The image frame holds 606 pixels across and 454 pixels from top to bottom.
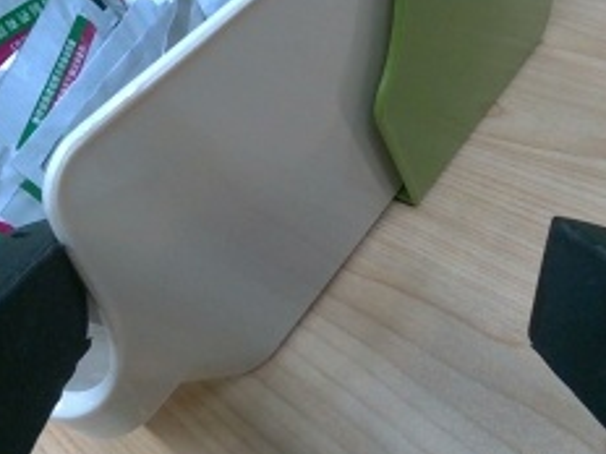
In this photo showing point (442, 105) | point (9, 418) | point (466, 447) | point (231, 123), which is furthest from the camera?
point (442, 105)

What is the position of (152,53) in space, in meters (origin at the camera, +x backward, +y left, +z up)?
(-0.162, 0.044, 0.051)

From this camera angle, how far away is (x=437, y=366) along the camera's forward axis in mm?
171

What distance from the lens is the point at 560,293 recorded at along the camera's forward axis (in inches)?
3.71

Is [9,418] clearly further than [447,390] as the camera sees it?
No

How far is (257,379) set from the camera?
0.173 meters

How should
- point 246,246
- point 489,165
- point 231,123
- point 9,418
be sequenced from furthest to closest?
point 489,165 → point 246,246 → point 231,123 → point 9,418

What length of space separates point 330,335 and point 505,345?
52mm

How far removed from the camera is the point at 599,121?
22.9 centimetres

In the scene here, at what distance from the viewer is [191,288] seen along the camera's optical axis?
0.108m

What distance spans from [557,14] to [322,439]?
0.228 m

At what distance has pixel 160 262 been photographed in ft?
0.309

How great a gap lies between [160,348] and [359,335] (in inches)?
3.33

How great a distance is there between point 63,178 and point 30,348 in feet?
0.074

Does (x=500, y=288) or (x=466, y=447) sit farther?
(x=500, y=288)

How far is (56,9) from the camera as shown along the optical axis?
0.170 m

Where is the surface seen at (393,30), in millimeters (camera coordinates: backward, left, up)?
(-136, -21, 47)

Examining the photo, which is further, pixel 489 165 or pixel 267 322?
pixel 489 165

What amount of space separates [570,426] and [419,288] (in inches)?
2.22

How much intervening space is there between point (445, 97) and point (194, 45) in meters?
0.119

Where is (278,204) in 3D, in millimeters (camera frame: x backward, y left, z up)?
(-129, 6, 5)

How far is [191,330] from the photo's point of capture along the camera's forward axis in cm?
11.9

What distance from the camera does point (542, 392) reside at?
0.539ft
